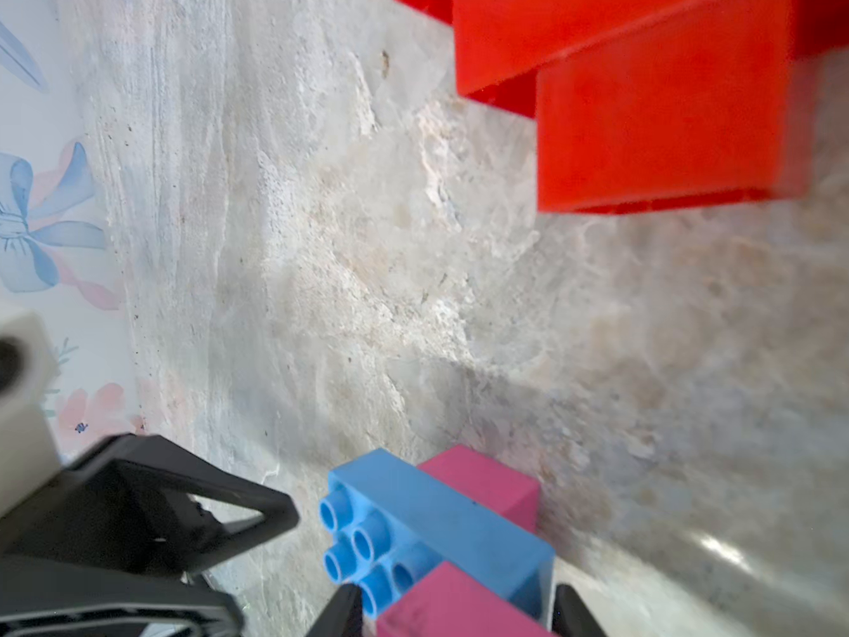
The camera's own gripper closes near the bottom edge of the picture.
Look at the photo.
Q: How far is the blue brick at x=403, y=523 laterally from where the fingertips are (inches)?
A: It's 0.6 inches to the left.
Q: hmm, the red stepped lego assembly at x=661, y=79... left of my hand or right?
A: Looks like right.
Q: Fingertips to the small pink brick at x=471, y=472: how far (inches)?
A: 1.4 inches in a straight line.
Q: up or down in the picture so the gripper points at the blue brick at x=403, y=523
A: Shift up.
